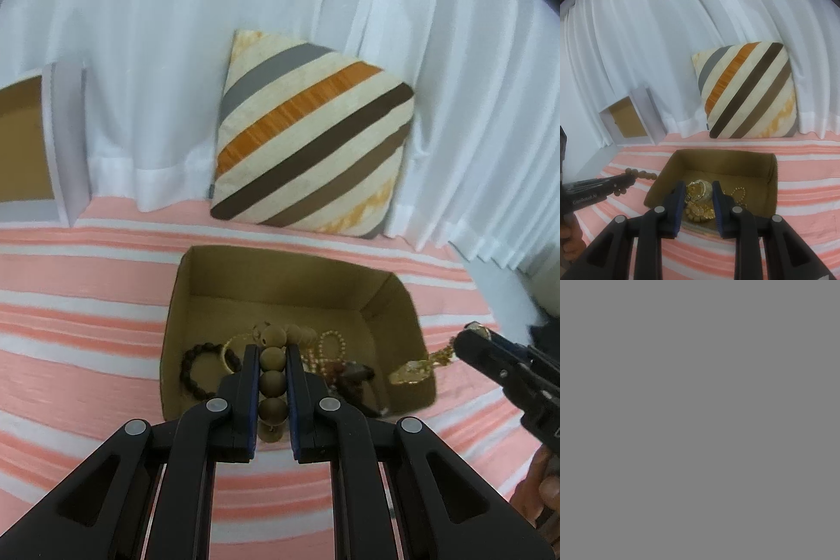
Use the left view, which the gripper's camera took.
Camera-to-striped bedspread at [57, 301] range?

10.8 in.

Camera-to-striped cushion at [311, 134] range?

16.0 in.

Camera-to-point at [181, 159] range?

16.8 in.

